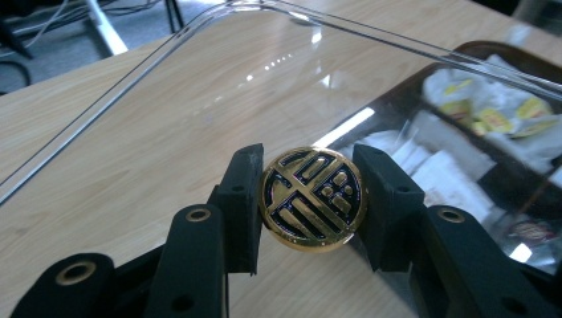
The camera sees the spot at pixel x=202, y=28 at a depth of 421 millimeters.
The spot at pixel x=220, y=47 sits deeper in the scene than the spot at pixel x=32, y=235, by 156 millimeters.
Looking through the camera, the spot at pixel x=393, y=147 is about 258 millimeters away.
